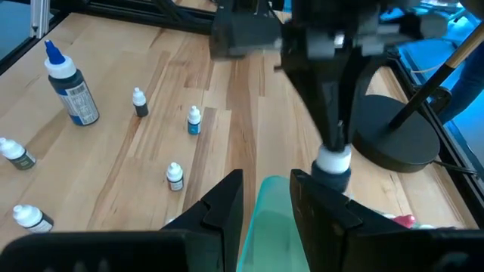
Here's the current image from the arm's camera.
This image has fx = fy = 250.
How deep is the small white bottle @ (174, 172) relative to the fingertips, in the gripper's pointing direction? 15.3cm in the pointing direction.
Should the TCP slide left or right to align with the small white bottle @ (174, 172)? From what I can see, left.
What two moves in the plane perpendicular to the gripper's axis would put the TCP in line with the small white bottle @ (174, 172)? Move the gripper 9.3cm to the left and 8.1cm down.
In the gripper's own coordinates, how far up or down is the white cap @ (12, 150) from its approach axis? The up/down offset of the white cap @ (12, 150) from the tool axis, in the gripper's own frame, is 5.3cm down.
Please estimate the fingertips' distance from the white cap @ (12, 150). Distance is 31.3cm.
